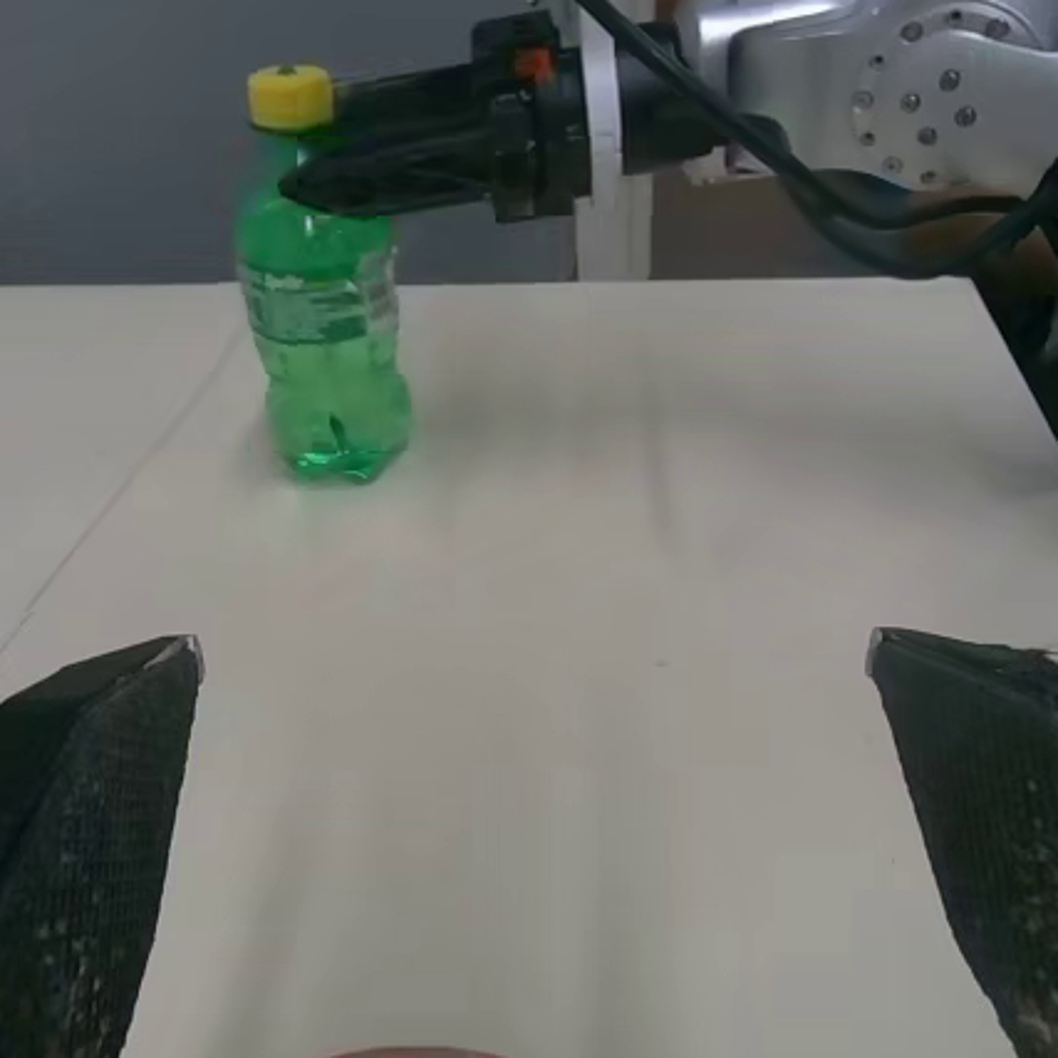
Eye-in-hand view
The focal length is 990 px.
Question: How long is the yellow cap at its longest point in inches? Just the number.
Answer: 1.1

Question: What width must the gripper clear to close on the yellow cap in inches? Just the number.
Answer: 0.8

